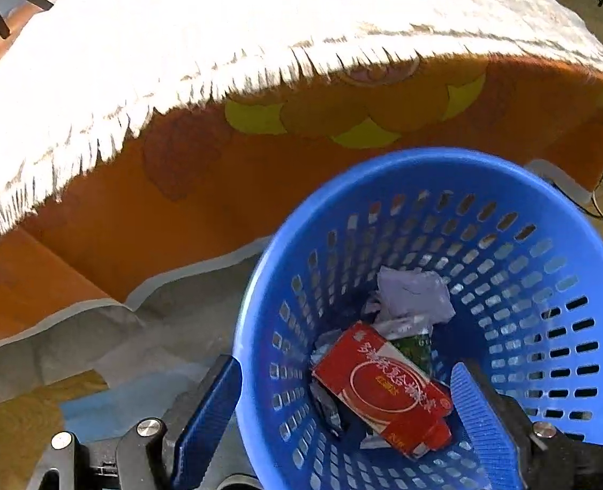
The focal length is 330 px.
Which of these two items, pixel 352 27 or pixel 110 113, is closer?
pixel 110 113

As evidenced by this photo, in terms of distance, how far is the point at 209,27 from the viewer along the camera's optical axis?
0.16m

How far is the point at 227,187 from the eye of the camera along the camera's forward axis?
0.21 m

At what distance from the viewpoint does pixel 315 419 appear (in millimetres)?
285

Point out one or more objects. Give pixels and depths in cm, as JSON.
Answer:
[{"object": "red carton", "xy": [382, 390], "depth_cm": 29.2}, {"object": "bed", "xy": [234, 33], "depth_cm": 15.1}]

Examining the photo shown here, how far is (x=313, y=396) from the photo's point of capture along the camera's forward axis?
0.31 meters

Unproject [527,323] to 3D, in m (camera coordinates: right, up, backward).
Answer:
(0.200, -0.067, -0.237)

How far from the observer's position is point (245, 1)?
0.17 metres

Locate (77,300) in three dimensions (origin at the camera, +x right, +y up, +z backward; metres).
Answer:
(-0.208, -0.044, -0.250)

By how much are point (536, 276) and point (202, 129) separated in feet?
0.83

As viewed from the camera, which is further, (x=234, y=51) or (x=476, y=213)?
(x=476, y=213)

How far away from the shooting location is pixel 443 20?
16.5 cm

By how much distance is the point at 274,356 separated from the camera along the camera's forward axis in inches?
6.69

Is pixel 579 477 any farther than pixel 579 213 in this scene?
No

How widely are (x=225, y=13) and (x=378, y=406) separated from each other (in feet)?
1.14

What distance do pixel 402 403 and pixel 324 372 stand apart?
3.29 inches

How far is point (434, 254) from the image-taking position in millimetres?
280

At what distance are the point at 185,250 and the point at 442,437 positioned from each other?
0.30 metres
